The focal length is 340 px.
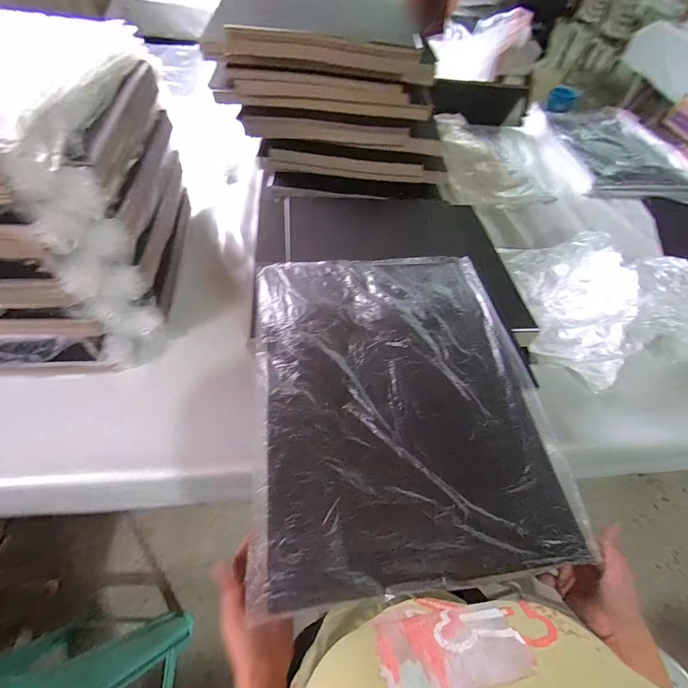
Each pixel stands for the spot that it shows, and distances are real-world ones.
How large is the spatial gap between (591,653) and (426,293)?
481 millimetres

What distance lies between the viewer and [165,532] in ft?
3.74

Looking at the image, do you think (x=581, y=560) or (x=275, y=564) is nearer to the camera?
(x=275, y=564)

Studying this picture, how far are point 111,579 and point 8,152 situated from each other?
122.3cm

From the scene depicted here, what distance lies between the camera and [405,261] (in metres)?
0.65

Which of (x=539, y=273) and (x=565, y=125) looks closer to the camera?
(x=539, y=273)

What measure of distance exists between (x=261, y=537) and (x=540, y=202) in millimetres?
1100

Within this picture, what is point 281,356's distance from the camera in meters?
0.51

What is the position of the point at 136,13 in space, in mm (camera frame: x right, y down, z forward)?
(-1025, -1628, 1680)

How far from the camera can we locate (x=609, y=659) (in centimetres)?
22.1

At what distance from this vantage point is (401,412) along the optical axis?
1.576ft

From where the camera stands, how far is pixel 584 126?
126.4 cm

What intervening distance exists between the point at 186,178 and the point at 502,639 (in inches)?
41.00

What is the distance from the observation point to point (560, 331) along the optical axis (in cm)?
71.3

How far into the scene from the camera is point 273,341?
51.7 centimetres

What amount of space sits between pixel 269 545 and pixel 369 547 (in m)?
0.11

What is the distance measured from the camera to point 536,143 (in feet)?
3.95

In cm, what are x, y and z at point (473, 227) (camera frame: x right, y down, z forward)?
(27.3, -24.6, 72.1)

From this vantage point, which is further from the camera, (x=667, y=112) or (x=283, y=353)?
(x=667, y=112)

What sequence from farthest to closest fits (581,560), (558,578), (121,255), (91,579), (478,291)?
(91,579), (478,291), (121,255), (558,578), (581,560)

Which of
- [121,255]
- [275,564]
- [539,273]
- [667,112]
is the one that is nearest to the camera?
[275,564]

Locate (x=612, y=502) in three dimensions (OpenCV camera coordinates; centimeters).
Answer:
(105.2, 62.1, 133.4)

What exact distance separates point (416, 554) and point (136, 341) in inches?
22.41
